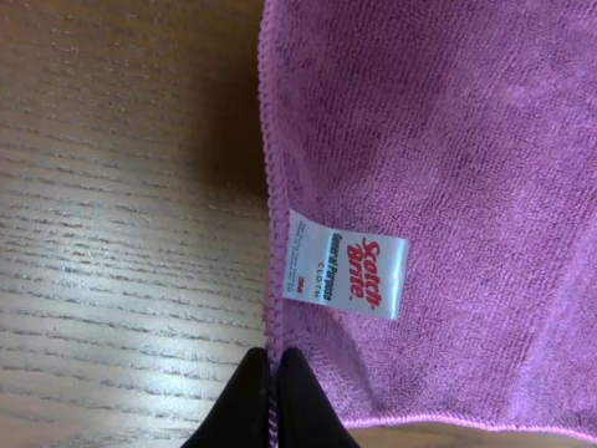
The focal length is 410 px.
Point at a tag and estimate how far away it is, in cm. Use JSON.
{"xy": [345, 265], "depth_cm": 13.5}
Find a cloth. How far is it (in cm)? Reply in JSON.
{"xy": [463, 116], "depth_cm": 13.2}
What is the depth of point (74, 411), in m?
0.145
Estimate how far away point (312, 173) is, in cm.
12.8
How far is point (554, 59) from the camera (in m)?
0.129
